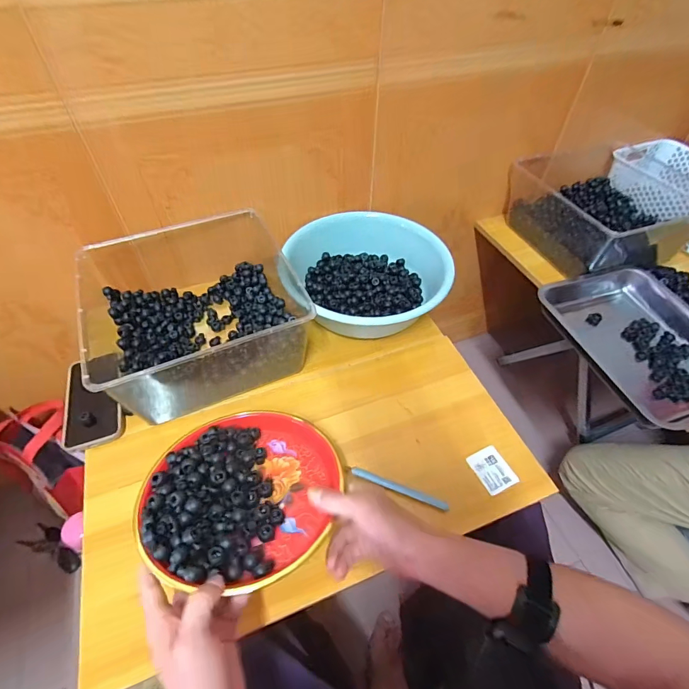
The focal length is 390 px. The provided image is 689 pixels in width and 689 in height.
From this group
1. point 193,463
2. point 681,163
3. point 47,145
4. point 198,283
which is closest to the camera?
point 193,463

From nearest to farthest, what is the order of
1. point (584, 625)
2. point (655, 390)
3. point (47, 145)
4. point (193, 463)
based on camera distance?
1. point (584, 625)
2. point (193, 463)
3. point (47, 145)
4. point (655, 390)

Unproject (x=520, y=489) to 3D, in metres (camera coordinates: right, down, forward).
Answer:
(0.233, 0.193, 0.521)

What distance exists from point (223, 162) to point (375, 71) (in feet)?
0.880

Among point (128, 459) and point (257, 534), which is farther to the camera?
point (128, 459)

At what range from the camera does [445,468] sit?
0.550 metres

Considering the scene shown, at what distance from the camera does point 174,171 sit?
1.957 feet

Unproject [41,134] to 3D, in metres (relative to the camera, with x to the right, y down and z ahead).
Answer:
(-0.386, -0.268, 0.501)

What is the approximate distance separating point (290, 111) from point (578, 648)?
73.1 cm

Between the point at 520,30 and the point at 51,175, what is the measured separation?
725 millimetres

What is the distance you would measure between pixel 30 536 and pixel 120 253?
73.5cm

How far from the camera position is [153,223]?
641 mm

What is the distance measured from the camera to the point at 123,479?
1.774 ft

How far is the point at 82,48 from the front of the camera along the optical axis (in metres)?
0.453

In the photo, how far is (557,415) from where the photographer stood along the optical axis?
106.7 cm

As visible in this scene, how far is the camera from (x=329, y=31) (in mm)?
534

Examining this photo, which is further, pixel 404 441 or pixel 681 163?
pixel 681 163

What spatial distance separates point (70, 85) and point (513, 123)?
717 millimetres

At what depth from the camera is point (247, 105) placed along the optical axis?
1.907 feet

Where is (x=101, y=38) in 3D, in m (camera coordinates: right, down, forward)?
(-0.281, -0.353, 0.453)

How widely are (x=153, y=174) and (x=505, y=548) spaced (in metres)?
0.659

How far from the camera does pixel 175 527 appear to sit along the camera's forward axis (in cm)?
39.3

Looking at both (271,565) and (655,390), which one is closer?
(271,565)
